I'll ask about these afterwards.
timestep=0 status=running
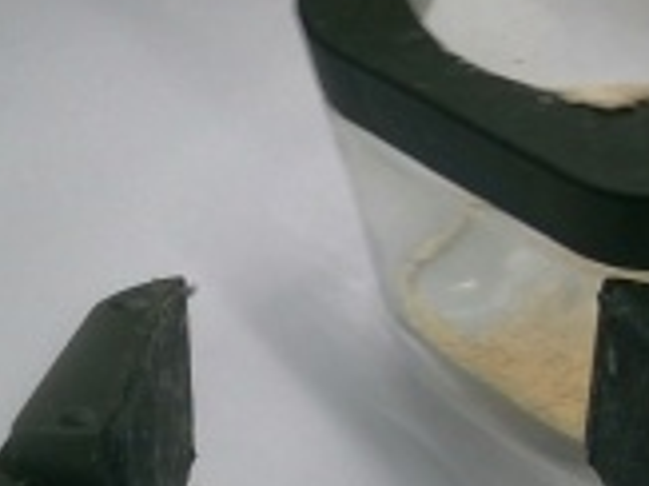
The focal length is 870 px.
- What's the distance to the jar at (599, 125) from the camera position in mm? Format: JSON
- {"answer_mm": 99}
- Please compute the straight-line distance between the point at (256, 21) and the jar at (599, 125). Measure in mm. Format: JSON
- {"answer_mm": 177}
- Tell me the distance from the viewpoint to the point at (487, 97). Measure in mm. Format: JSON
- {"answer_mm": 106}
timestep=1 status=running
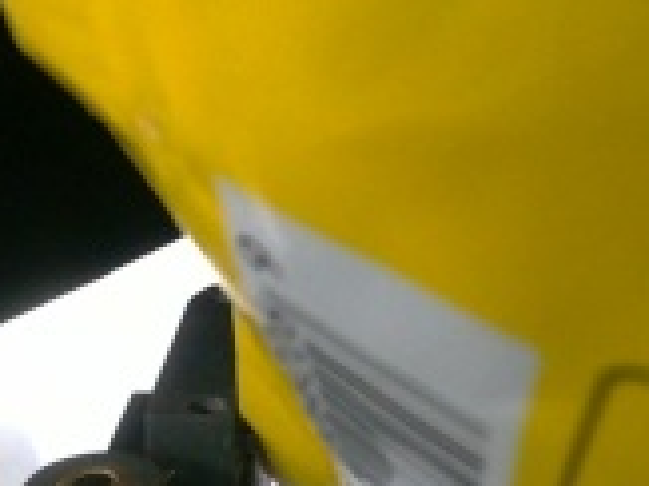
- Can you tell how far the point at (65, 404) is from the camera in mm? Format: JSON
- {"answer_mm": 324}
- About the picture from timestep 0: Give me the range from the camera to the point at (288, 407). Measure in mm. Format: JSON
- {"answer_mm": 182}
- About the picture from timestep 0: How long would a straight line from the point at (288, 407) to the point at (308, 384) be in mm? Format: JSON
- {"answer_mm": 7}
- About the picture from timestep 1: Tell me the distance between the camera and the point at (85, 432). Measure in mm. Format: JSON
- {"answer_mm": 308}
